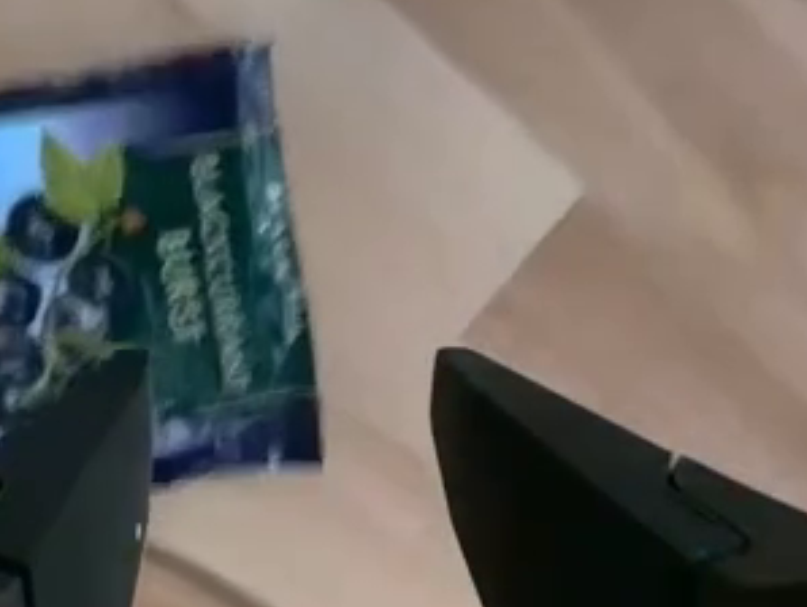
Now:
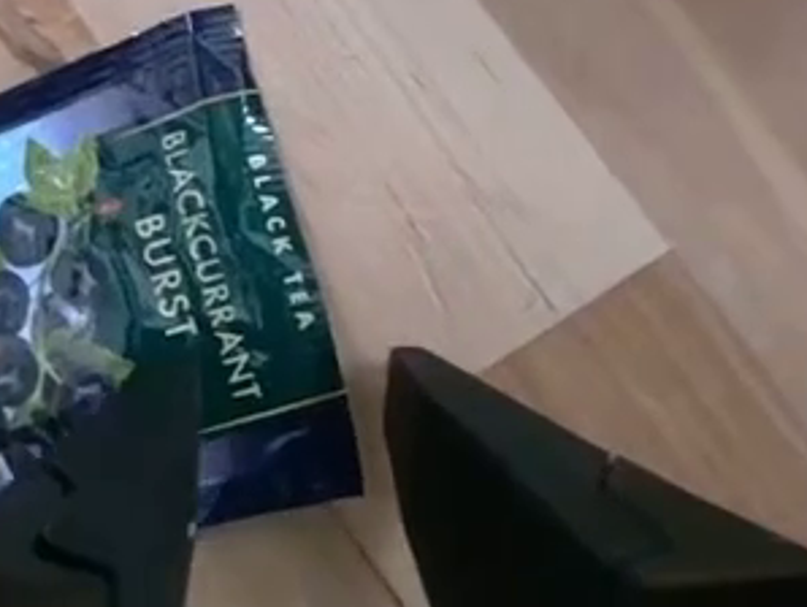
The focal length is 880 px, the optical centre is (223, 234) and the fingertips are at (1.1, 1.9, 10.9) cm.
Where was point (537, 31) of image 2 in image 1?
[456, 39]
